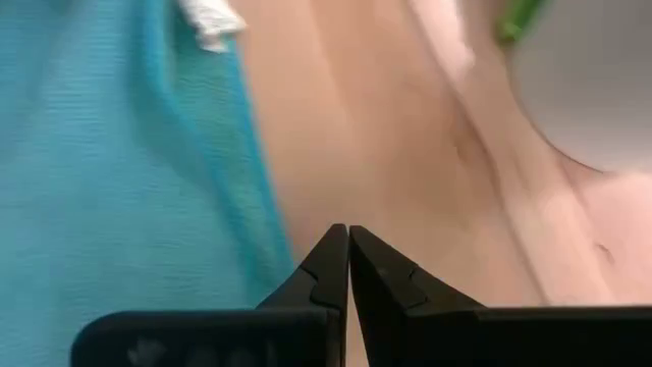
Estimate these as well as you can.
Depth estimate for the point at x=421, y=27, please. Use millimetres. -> Its depth is about 162 millimetres.
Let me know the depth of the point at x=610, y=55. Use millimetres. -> I'd estimate 118 millimetres.
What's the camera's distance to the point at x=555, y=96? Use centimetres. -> Close to 14.1 centimetres.
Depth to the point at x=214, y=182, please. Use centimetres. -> 12.6 centimetres, roughly.
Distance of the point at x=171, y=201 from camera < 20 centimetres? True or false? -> True.
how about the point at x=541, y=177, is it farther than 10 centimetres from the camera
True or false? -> True.
